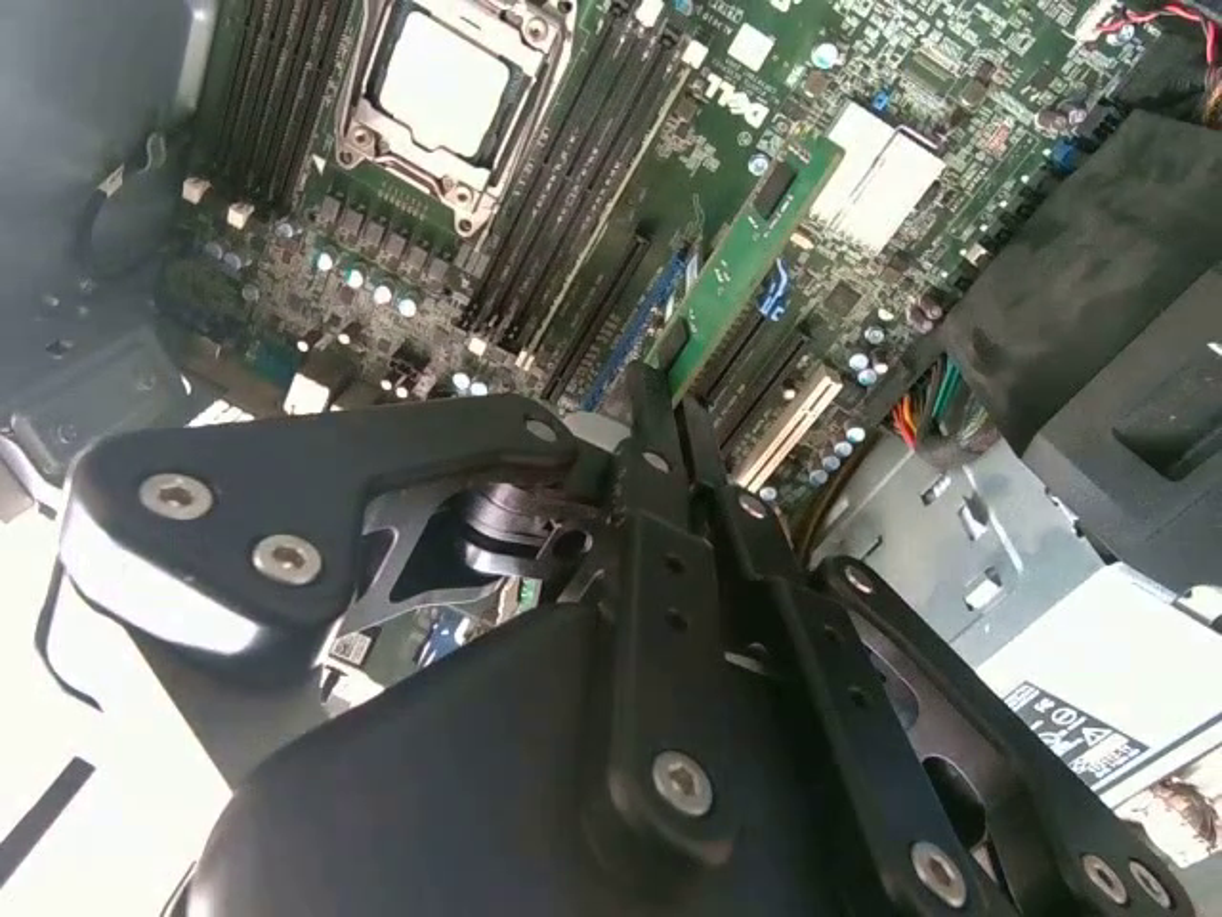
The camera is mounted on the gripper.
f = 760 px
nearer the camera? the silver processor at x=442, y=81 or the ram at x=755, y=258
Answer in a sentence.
Checking the silver processor at x=442, y=81 against the ram at x=755, y=258, the one with less depth is the ram.
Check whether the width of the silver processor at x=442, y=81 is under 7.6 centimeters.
Yes.
